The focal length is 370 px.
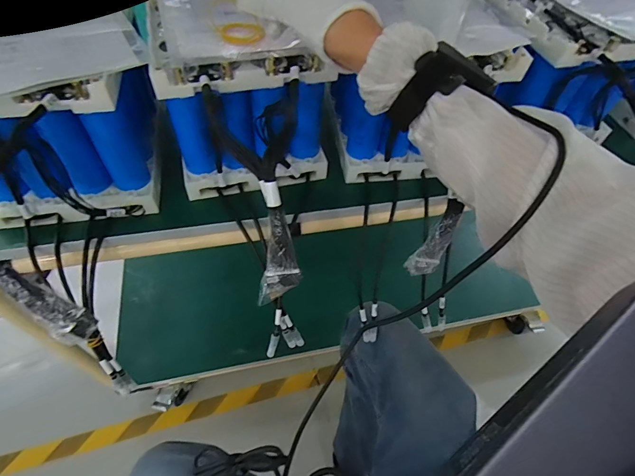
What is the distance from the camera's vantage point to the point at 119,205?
42.4 cm

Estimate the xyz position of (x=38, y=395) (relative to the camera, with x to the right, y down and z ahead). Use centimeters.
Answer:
(-108.2, 61.2, 145.3)

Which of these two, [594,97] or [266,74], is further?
[594,97]

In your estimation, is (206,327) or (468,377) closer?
(206,327)

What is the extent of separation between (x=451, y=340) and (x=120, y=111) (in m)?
0.995

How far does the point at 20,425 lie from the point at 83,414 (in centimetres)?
19.9

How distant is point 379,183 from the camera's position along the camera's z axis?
49.0 centimetres

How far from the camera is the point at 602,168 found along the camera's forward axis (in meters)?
0.267

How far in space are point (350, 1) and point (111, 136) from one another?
0.863 ft

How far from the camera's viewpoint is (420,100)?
10.82 inches

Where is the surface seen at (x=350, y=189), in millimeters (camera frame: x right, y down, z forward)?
(44, -63, 488)

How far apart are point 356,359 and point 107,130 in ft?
1.504

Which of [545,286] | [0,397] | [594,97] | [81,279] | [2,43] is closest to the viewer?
[545,286]

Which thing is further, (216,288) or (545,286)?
(216,288)

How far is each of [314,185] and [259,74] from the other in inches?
6.41

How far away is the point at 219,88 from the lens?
13.86 inches

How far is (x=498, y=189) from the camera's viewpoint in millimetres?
263

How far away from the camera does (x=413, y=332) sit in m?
0.583

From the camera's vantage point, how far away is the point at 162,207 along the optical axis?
0.449 m

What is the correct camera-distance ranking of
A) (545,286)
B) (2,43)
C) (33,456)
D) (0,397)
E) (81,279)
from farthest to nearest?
(0,397) > (33,456) > (81,279) > (2,43) > (545,286)

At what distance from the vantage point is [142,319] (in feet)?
2.926

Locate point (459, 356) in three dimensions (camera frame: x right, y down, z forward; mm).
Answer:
(403, 336, 1062)

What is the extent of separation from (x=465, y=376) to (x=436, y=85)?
981mm
